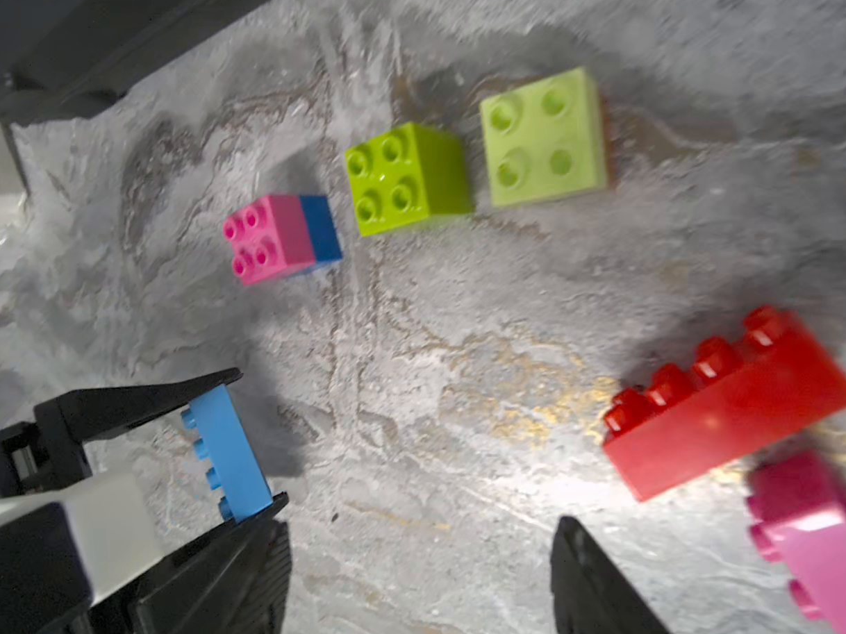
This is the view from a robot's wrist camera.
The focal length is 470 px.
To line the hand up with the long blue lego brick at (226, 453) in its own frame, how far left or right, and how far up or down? Left 4.1 in and down 3.8 in
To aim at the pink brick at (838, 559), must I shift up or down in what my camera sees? Down
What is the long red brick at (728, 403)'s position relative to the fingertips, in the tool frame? Right 3.2 in, up 0.1 in and forward 1.5 in
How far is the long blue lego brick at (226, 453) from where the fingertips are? Around 7.3 in
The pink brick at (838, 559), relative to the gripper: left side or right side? Right
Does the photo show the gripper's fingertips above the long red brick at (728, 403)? No
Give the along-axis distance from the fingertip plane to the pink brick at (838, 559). Around 0.6 in
